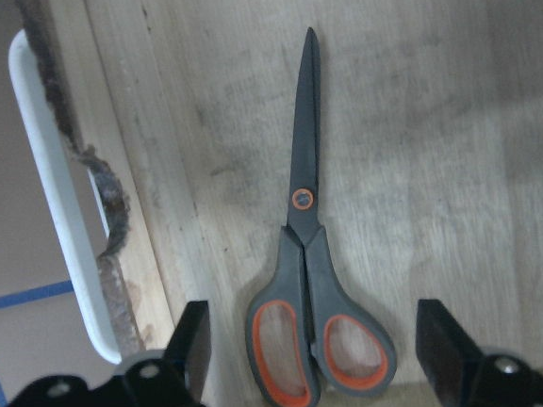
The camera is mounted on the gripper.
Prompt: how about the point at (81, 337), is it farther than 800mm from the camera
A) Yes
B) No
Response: B

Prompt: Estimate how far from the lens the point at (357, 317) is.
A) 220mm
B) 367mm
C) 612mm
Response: A

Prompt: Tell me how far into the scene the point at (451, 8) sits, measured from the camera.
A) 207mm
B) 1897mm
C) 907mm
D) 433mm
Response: A

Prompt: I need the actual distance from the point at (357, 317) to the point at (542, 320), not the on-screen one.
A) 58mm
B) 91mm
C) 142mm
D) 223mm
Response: B

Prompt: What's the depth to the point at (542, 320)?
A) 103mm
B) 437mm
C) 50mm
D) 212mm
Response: D

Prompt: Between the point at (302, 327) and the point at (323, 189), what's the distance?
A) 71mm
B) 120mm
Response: A

